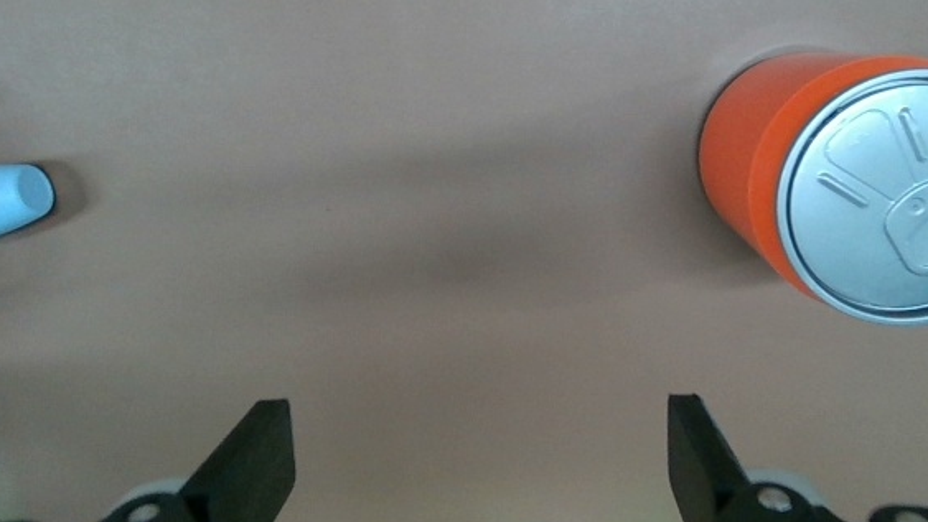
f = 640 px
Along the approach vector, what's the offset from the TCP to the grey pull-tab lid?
Close to 233 mm.
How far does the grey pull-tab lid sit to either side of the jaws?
Looks like 255 mm to the right.
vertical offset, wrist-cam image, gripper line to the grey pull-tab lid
Approximately 11 mm up.
